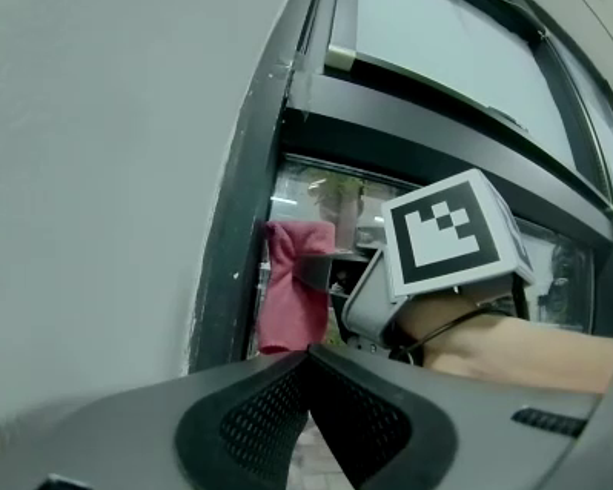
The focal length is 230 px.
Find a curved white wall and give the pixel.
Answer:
(42, 155)

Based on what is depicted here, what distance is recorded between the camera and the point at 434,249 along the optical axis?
0.117 meters

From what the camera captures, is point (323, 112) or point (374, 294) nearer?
point (374, 294)

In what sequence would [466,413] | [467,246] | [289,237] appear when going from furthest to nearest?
[289,237], [467,246], [466,413]

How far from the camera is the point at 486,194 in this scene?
10.6 centimetres

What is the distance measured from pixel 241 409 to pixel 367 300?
0.316ft

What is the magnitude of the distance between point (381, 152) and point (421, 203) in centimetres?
15.8

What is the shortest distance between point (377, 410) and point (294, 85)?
25.9cm

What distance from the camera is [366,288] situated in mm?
141

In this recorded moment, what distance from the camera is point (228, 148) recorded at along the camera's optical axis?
0.173m

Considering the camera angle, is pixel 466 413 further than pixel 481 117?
No

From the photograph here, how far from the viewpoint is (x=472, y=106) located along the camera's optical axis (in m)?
0.239

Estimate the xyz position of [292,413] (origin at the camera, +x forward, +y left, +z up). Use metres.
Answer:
(0.094, 0.006, -0.078)

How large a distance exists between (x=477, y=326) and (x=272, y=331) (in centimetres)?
16.9

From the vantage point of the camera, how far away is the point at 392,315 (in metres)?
0.125

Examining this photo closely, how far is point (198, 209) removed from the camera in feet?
0.536

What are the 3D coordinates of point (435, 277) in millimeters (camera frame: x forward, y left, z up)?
(112, -67, -17)

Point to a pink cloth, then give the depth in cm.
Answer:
[294, 284], 23.3 cm

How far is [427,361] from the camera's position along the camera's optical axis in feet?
0.418
